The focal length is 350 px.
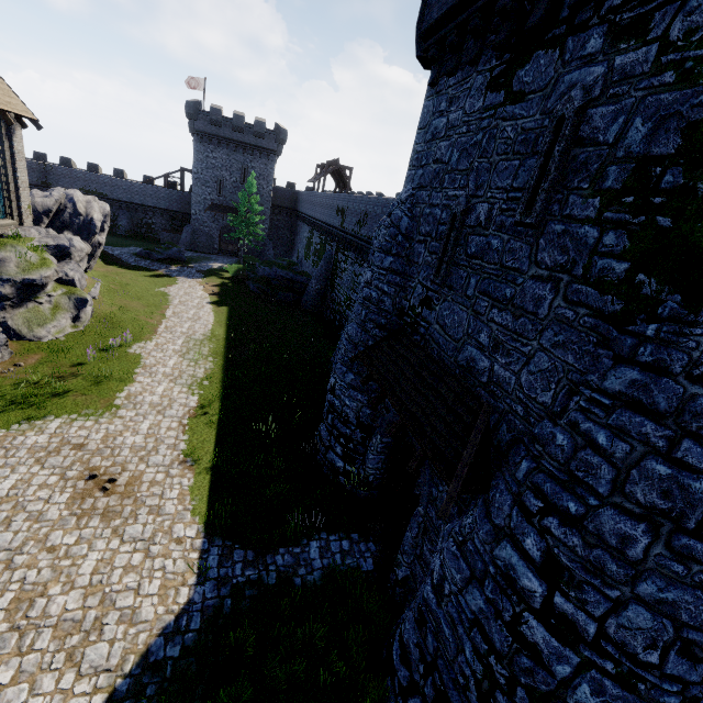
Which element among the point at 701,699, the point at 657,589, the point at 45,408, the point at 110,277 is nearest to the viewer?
the point at 657,589

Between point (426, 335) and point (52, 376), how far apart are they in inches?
595

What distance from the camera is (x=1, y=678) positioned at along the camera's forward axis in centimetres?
632

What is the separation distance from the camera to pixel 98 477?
418 inches

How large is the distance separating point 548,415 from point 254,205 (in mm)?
41298

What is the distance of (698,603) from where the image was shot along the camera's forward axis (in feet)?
13.1

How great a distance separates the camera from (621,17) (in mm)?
5082

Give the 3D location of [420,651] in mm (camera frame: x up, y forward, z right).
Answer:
(-6120, 7160, 1398)

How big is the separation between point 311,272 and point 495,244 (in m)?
33.6

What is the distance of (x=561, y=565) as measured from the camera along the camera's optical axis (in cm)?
480

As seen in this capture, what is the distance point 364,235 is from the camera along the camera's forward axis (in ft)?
73.5

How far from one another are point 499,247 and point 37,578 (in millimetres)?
12281

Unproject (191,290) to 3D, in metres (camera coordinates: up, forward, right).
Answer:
(5.27, 30.38, -13.81)

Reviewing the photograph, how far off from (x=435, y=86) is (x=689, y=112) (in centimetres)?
768

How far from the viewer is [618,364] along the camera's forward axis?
15.4 ft

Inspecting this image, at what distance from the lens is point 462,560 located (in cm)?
627

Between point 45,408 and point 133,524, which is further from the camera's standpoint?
point 45,408

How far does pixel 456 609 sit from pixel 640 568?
10.8 ft

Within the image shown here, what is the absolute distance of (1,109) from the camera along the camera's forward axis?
16906 millimetres

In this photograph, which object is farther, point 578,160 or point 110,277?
point 110,277

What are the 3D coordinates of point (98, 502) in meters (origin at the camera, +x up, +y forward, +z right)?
(-4.24, 9.86, -7.10)

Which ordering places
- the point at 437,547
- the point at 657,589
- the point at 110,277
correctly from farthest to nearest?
the point at 110,277, the point at 437,547, the point at 657,589

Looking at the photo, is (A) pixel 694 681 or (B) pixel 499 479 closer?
(A) pixel 694 681
